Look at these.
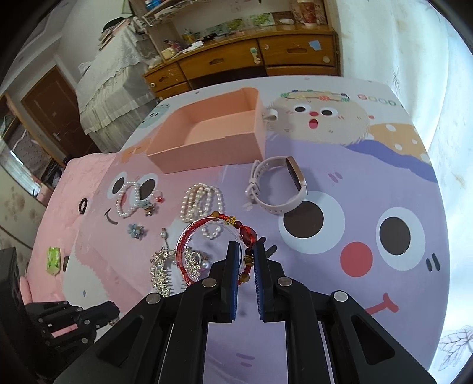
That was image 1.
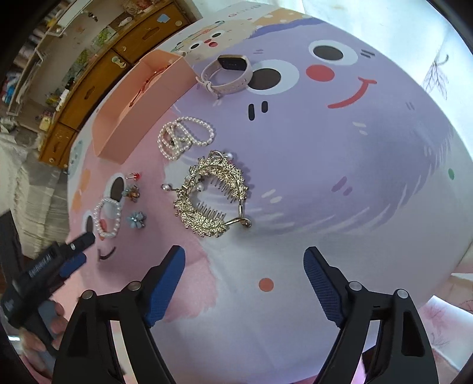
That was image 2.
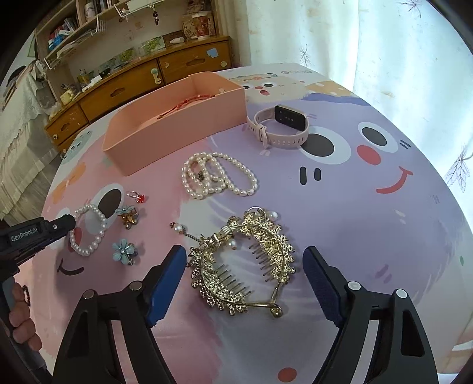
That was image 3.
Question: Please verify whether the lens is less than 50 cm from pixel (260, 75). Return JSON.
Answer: {"answer": true}

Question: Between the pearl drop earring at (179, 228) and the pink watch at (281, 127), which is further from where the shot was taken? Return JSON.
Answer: {"answer": "pink watch"}

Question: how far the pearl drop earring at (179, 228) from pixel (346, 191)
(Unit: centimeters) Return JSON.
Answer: {"answer_cm": 14.9}

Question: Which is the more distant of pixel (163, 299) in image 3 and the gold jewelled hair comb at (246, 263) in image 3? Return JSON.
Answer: {"answer": "gold jewelled hair comb at (246, 263) in image 3"}

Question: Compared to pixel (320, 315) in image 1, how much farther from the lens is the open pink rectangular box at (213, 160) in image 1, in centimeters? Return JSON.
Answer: {"answer_cm": 17.1}

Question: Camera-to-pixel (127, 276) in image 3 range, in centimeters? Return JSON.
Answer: {"answer_cm": 12.2}

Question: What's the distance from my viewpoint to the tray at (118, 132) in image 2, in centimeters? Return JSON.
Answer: {"answer_cm": 18.0}

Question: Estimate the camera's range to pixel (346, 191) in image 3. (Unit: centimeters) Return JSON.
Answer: {"answer_cm": 14.8}

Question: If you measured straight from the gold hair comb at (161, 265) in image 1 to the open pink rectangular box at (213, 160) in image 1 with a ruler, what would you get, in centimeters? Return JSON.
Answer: {"answer_cm": 14.9}

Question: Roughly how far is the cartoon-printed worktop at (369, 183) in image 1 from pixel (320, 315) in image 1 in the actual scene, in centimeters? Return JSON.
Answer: {"answer_cm": 16.6}

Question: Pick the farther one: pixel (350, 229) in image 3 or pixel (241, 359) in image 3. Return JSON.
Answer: {"answer": "pixel (350, 229) in image 3"}

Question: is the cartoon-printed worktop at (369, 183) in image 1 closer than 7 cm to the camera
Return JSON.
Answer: {"answer": false}

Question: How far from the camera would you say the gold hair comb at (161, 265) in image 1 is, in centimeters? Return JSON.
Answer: {"answer_cm": 18.7}

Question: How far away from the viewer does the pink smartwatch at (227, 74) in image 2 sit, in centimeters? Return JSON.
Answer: {"answer_cm": 19.0}

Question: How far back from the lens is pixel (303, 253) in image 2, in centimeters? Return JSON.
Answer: {"answer_cm": 13.7}

